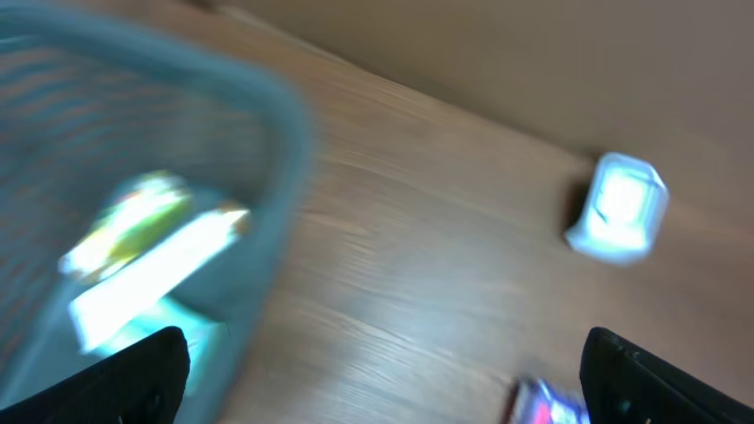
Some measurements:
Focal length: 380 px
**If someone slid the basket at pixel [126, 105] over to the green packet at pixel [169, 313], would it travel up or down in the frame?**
Down

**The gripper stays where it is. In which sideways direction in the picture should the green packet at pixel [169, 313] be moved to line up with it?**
Right

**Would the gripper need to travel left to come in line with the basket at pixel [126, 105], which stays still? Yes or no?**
Yes

